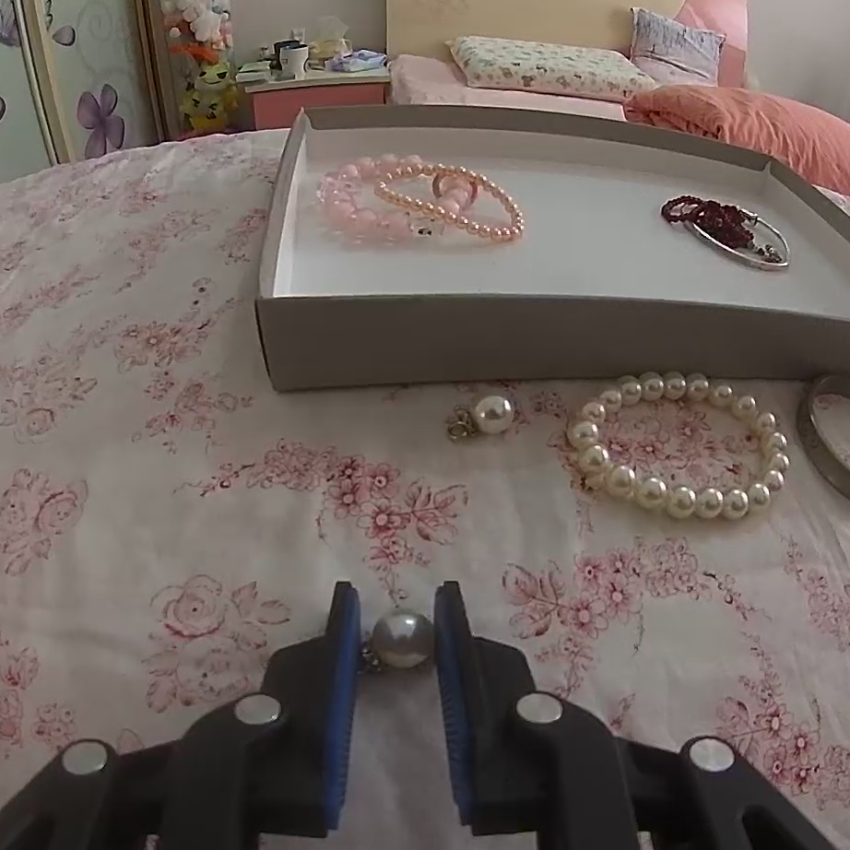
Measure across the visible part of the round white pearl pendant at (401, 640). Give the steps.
Actual size ≈ 1.4 cm
Edges: (401, 608), (401, 669)
Size in pixels = 669 - 608 = 61 px
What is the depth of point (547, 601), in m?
0.131
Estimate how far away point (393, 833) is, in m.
0.097
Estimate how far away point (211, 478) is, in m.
0.153
